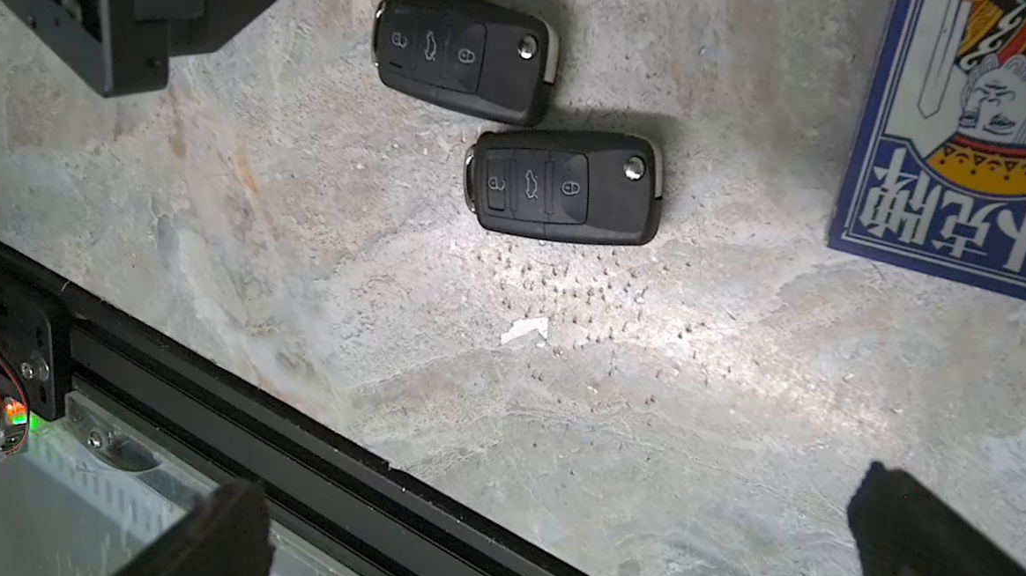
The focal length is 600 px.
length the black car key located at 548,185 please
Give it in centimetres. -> 6.7
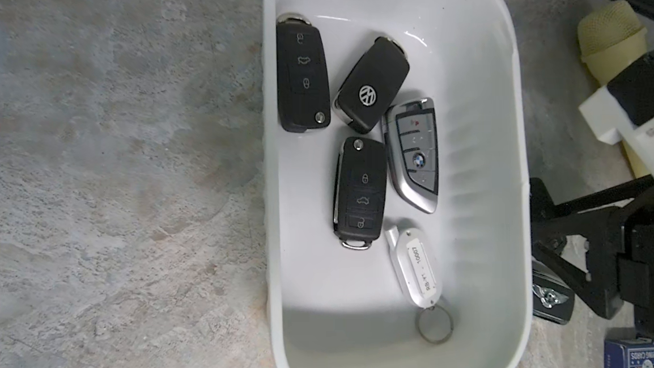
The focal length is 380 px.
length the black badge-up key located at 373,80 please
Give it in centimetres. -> 6.6
